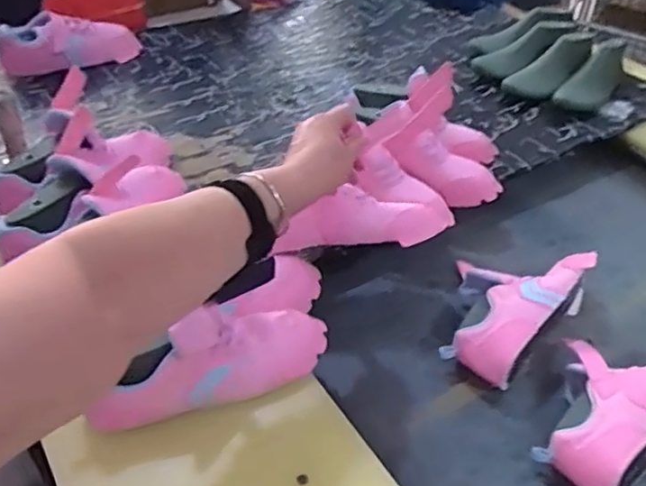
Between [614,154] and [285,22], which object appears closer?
[614,154]

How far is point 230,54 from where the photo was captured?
4.123 ft

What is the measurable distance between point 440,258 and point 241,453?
426mm

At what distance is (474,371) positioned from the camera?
0.724m

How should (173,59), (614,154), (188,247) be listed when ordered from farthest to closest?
(173,59) → (614,154) → (188,247)

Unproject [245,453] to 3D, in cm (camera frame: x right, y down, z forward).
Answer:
(-7.5, 20.5, 60.6)

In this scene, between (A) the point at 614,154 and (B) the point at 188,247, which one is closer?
(B) the point at 188,247

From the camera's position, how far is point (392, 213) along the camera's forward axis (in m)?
0.751

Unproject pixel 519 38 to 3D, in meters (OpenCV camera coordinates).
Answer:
(0.388, -0.403, 1.220)

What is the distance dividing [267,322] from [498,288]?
11.72 inches

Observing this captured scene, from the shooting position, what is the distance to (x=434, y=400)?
719 millimetres

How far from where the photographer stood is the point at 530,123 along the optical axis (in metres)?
1.106

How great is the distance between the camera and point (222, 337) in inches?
24.56

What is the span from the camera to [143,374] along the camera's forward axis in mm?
600

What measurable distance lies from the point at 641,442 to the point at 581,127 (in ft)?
2.085

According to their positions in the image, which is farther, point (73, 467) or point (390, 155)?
point (390, 155)

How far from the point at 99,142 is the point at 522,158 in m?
0.657

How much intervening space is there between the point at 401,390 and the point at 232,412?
0.679 ft

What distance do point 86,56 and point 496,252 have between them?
0.826 meters

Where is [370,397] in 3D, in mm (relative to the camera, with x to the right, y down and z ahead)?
(56, 180, 721)

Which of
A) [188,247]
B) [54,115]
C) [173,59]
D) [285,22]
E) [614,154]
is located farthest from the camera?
[285,22]

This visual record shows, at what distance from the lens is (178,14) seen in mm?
1440

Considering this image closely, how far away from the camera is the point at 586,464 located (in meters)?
0.604
